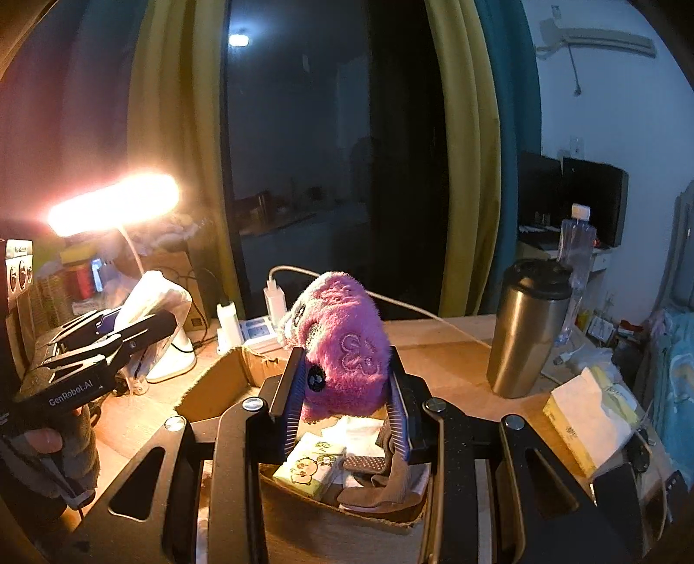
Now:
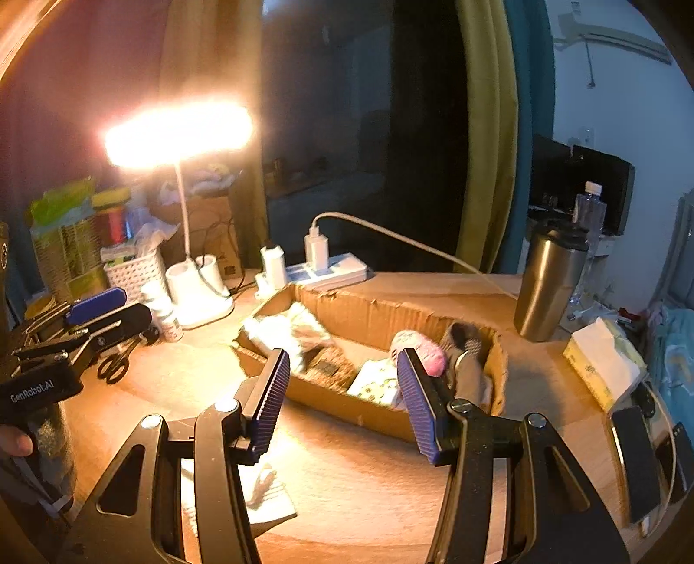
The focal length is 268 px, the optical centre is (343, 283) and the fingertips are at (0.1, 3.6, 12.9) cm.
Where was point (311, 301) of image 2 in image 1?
[257, 365]
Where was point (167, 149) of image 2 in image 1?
[108, 219]
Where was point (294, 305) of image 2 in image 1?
[241, 369]
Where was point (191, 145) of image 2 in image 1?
[128, 215]
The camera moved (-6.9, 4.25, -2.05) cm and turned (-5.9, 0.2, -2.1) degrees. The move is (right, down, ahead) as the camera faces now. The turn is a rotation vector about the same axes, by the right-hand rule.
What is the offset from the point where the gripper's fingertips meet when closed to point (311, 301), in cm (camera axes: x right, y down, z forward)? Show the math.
Same point in image 1: (257, 365)
Lens distortion: too large to triangulate
Estimated depth ~ 34.1 cm
Right of the camera = (x - centre x) * depth / focal length = (311 - 343) * 34.1 / 268 = -4.1 cm
Down from the camera = (y - centre y) * depth / focal length = (301 - 283) * 34.1 / 268 = 2.3 cm
From the fingertips = (right, down, depth) - fingertips = (-4.1, 2.3, 34.1) - (0.1, 3.6, 12.9) = (-4.2, -1.3, 21.2) cm
Between the fingers? no
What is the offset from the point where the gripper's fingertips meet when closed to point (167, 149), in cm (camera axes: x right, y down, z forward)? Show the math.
Same point in image 1: (108, 219)
Lens distortion: too large to triangulate
Estimated depth ~ 20.5 cm
Right of the camera ~ -18.0 cm
Down from the camera ~ -13.8 cm
From the fingertips = (right, down, depth) - fingertips = (-18.0, -13.8, 20.5) - (0.1, 3.6, 12.9) = (-18.1, -17.4, 7.6) cm
Between the fingers? no
